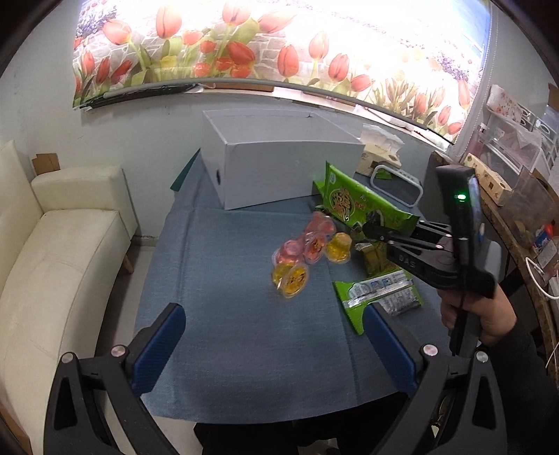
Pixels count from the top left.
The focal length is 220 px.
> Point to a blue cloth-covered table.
(244, 349)
